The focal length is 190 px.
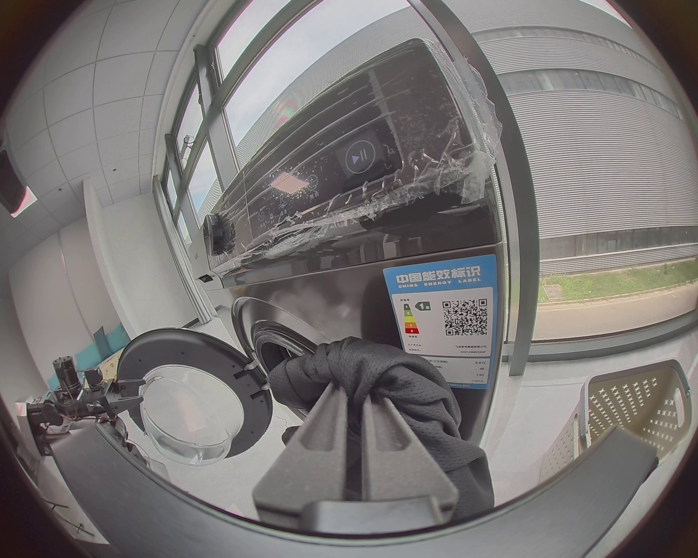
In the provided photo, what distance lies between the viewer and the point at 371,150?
0.286 feet

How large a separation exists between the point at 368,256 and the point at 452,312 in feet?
0.21

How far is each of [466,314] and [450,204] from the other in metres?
0.06

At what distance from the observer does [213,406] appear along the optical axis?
0.36 m

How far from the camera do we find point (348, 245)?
127 mm

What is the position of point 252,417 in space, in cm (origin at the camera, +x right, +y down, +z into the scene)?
(-27.8, 39.6, 42.4)

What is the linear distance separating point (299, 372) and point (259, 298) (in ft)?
0.55

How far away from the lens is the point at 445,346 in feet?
0.38

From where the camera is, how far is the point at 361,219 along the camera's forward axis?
0.11 meters

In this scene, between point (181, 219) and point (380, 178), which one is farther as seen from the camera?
point (181, 219)

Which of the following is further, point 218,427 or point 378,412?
point 218,427

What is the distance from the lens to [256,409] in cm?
42.6

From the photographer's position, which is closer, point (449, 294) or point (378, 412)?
point (378, 412)

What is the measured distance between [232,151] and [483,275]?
1.61 metres

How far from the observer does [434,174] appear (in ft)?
0.23

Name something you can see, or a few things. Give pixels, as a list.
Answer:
- white perforated plastic laundry basket (640, 414)

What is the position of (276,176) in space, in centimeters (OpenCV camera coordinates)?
(-5.8, -8.1, 13.3)

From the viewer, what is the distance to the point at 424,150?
0.232ft
